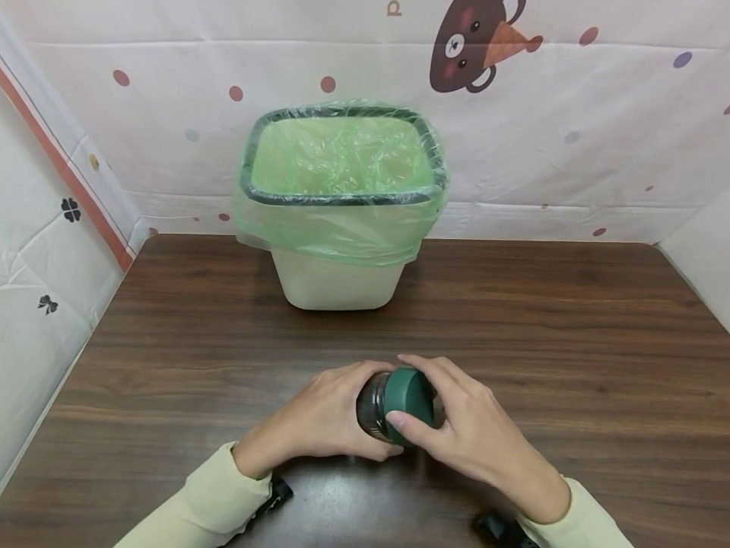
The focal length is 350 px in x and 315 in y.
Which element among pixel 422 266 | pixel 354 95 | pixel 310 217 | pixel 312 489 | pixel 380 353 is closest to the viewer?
pixel 310 217

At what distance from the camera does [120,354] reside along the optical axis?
0.498 m

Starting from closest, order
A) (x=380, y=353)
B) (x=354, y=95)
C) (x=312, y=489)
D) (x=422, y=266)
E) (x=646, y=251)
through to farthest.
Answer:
(x=312, y=489) → (x=354, y=95) → (x=380, y=353) → (x=422, y=266) → (x=646, y=251)

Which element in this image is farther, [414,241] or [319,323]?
[319,323]

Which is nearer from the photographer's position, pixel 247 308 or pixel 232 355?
pixel 232 355

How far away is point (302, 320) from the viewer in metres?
0.563

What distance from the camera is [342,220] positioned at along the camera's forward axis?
1.197 feet

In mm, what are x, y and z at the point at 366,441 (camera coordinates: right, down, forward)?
(1, 185, 353)

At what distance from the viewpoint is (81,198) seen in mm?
487

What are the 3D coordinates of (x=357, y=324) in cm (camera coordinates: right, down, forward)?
(-1.3, 9.0, 56.4)

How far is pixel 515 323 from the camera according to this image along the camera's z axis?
1.924ft

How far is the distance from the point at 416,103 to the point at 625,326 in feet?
1.618

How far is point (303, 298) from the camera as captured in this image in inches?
21.08

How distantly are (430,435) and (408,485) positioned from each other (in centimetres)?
15.4

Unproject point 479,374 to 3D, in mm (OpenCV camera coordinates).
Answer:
(161, 159, 525)

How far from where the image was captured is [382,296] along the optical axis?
1.847 feet

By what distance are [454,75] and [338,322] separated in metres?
0.411

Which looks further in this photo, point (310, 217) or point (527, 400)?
point (527, 400)

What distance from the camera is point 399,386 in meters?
0.357

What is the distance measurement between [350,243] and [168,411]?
35.4 cm

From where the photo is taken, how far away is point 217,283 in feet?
1.978

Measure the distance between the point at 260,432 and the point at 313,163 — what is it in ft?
1.271

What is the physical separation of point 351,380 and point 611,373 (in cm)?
40.0
